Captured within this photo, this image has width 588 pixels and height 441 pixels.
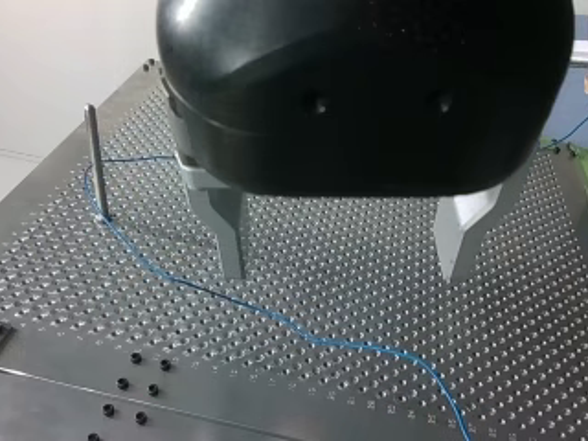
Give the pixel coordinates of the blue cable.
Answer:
(212, 293)

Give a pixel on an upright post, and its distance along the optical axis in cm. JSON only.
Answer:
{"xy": [96, 160], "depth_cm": 66.0}

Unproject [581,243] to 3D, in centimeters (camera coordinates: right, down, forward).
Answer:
(41.5, 3.3, 80.1)

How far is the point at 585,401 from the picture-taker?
0.580 meters

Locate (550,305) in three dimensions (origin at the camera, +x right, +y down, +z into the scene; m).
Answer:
(0.319, 0.106, 0.688)

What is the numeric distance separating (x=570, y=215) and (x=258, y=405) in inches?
23.21

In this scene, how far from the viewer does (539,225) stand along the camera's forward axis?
0.824 metres

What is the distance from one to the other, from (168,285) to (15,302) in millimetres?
156

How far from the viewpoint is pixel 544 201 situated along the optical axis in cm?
87.5

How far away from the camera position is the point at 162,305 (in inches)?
24.13

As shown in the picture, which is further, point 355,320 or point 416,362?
point 355,320

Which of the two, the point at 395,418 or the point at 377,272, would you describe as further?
the point at 377,272

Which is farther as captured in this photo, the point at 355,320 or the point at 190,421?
the point at 355,320

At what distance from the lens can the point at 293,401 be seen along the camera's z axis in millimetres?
537

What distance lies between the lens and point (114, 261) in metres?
0.658

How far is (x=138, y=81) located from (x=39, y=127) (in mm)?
975

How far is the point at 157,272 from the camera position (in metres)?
0.652

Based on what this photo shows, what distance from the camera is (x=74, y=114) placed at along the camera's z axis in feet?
5.810

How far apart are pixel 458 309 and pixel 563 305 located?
0.462ft
